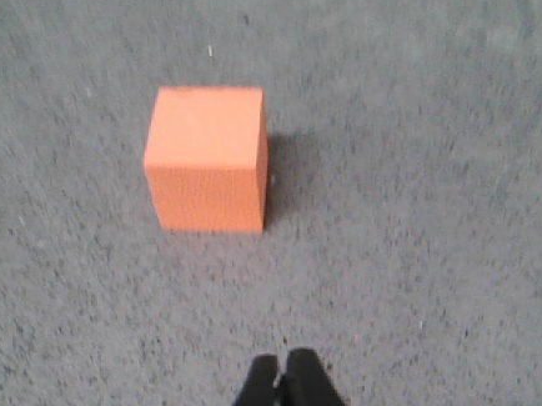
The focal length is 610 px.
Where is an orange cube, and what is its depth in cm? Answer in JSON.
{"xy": [205, 161], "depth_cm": 31.9}
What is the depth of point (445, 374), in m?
0.310
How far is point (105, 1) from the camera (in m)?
0.509
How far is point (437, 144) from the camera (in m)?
0.404
